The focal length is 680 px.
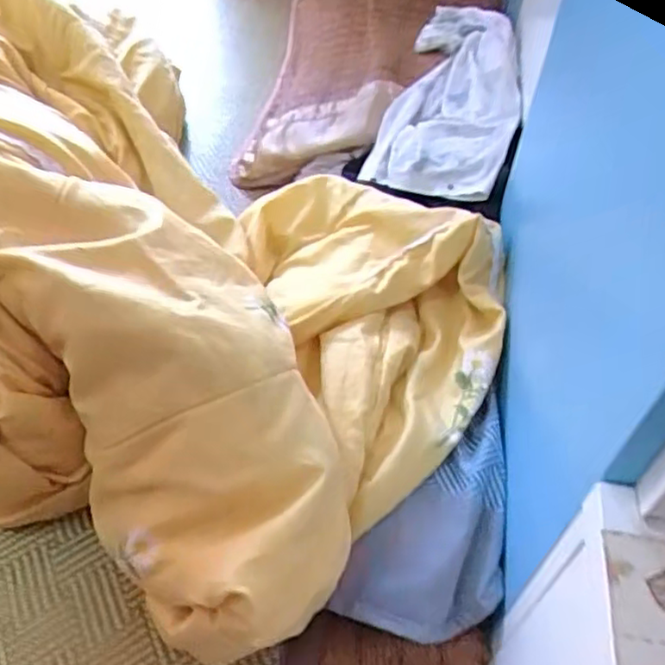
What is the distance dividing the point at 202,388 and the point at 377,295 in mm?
210

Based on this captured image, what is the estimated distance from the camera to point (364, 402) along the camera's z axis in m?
0.553

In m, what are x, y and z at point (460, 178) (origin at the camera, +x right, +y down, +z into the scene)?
(0.138, -0.166, 0.727)

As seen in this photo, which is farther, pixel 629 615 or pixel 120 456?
pixel 120 456

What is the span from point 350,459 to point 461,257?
0.216 meters

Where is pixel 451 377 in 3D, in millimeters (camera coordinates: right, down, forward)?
(103, 39, 586)

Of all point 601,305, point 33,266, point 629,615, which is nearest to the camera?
point 629,615

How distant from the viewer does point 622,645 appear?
0.959 ft

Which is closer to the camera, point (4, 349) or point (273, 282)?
point (4, 349)

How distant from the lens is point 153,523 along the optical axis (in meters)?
0.467

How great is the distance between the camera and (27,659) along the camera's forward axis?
51.3 centimetres

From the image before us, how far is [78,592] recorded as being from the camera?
0.546 meters

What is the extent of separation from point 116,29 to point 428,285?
0.565 metres

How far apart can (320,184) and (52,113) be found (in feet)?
0.879

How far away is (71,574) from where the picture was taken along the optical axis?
55.6 cm

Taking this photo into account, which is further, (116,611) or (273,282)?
(273,282)

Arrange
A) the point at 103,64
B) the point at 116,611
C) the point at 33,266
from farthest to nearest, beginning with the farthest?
the point at 103,64 → the point at 116,611 → the point at 33,266

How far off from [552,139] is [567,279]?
0.145 m

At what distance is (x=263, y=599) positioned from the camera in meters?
0.435

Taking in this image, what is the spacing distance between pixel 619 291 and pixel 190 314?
0.468 meters

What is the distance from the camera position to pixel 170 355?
45.6cm

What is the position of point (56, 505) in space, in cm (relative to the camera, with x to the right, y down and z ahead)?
(-22.6, 14.2, 55.4)

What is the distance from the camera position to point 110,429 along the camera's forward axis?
1.555 ft
